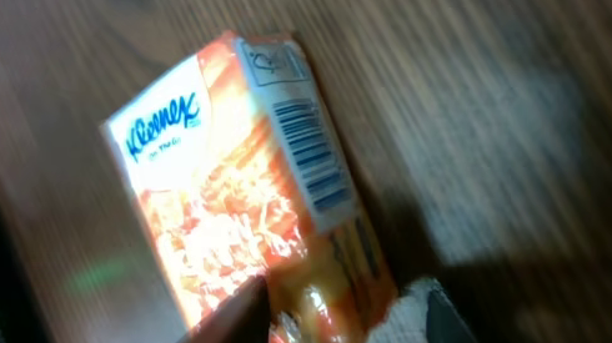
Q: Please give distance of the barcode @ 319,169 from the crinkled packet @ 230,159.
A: 20mm.
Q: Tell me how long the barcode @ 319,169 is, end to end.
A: 26mm.
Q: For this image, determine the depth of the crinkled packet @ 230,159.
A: 91mm.
